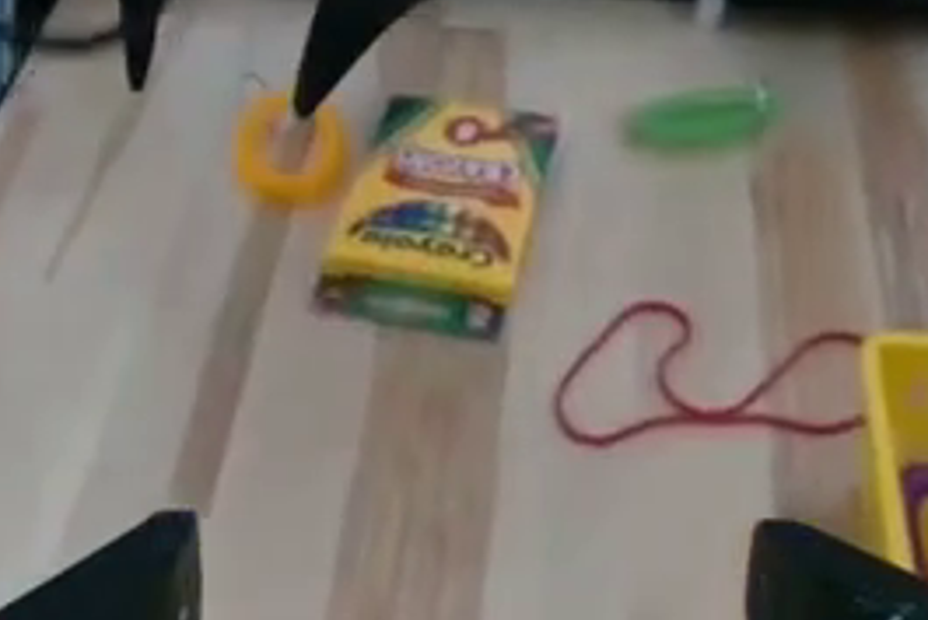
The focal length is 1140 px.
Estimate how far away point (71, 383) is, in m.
0.399
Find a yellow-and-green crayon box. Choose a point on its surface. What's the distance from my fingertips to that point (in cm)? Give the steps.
Where the fingertips would meet: pixel (482, 562), depth ≈ 10.9 cm
Yellow-and-green crayon box: pixel (421, 264), depth ≈ 41.3 cm
Forward = object depth − fingertip depth = 41.3 − 10.9 = 30.4 cm
Right of the fingertips ≈ 0.8 cm
Down from the fingertips ≈ -5.6 cm
Distance = √(forward² + right² + down²) = √(30.4² + 0.8² + (-5.6)²) = 30.9 cm
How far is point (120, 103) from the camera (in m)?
0.494
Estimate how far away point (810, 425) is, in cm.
37.3
